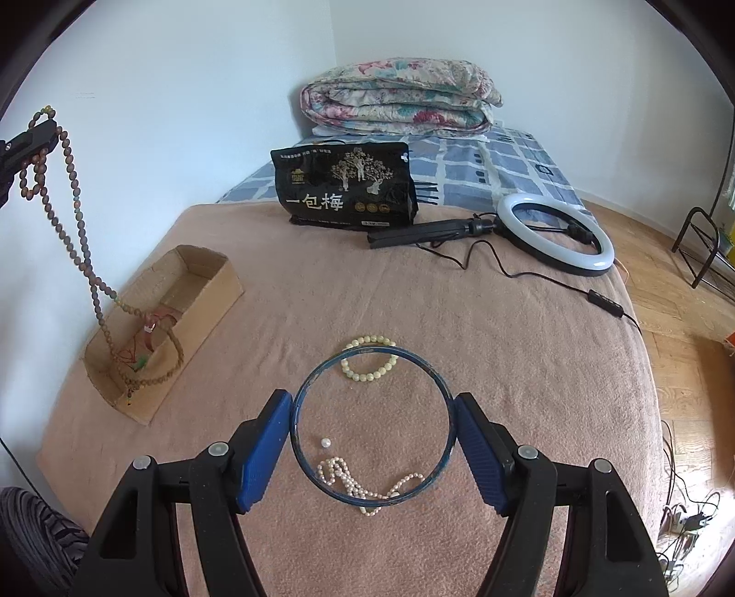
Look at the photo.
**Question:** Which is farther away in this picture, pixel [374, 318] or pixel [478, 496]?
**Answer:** Pixel [374, 318], I'd say.

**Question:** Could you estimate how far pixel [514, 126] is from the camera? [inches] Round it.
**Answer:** Roughly 42 in from the viewpoint.

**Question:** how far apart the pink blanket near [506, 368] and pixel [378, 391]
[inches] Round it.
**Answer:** Estimated: 6 in.

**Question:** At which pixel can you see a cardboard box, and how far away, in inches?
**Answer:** [209, 293], 13 in

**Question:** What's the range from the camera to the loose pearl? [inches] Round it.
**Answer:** 10 in or so.

